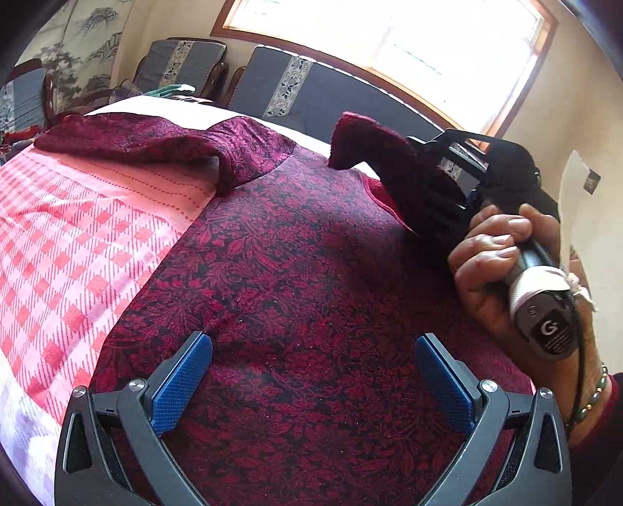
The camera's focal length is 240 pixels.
Depth-wise, the dark sofa at <311, 97> exceeds the point at <278, 346> by 898 mm.
The point at <393, 106> and the sweater at <311, 273> sit about 1249 mm from each other.
The sweater at <311, 273> appears at a camera distance of 178 mm.
The distance from the camera to the point at <164, 90> is 709 mm.
